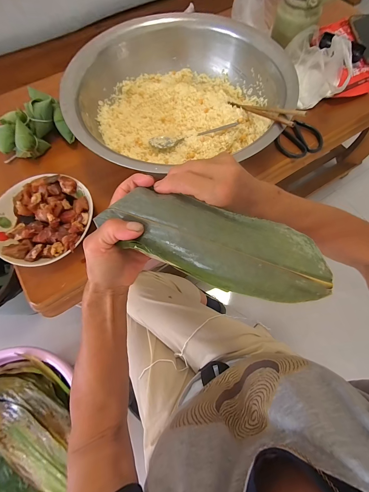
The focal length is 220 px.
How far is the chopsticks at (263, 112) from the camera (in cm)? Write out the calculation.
Opposite edges: (228, 103), (305, 113)
Physical span ≈ 14.3 cm
Span in pixels = sqrt((305 - 228)^2 + (113 - 103)^2) = 78 px
Depth = focal length * physical span / span in pixels = 220 * 14.3 / 78 = 40.3 cm
